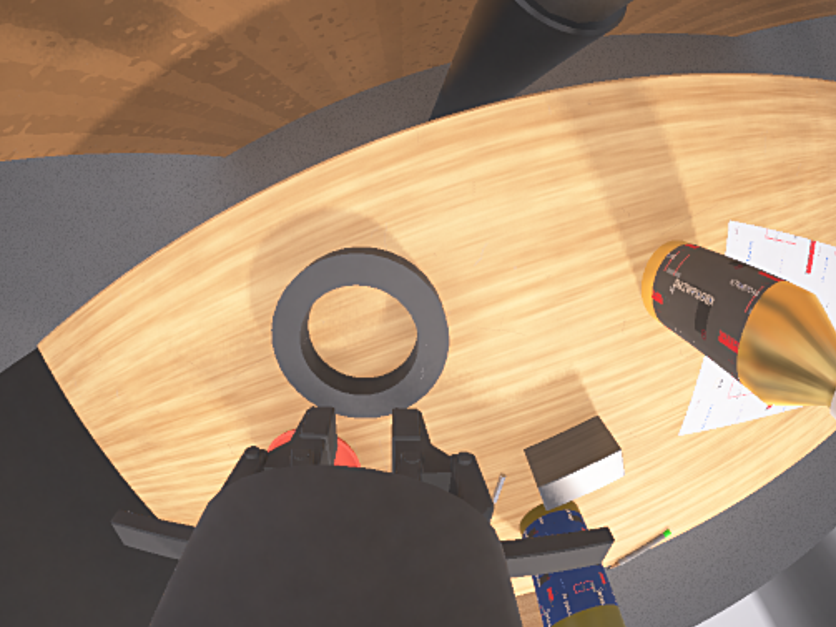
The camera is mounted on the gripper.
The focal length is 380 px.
<question>how far in front of the tool tip is the box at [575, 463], along the approach
A) 9 centimeters
B) 16 centimeters</question>
<answer>A</answer>
<question>how far in front of the tool tip is the roll of tape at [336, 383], along the approach
A) 6 centimeters
B) 12 centimeters</question>
<answer>B</answer>
<question>how far in front of the tool tip is the surface at [549, 172], along the approach
A) 12 centimeters
B) 7 centimeters</question>
<answer>A</answer>
<question>how far in front of the tool tip is the surface at [678, 481], along the approach
A) 13 centimeters
B) 18 centimeters</question>
<answer>A</answer>
<question>how far in front of the tool tip is the surface at [502, 155], along the approach
A) 9 centimeters
B) 12 centimeters
C) 18 centimeters</question>
<answer>B</answer>
<question>Let me know if the bottle at pixel [757, 330] or the bottle at pixel [579, 614] is nearer to the fingertips.
A) the bottle at pixel [757, 330]
B) the bottle at pixel [579, 614]</question>
<answer>A</answer>
<question>Which way should the end effector shift to line up with the surface at [678, 481], left or right?
A) left
B) right</question>
<answer>B</answer>
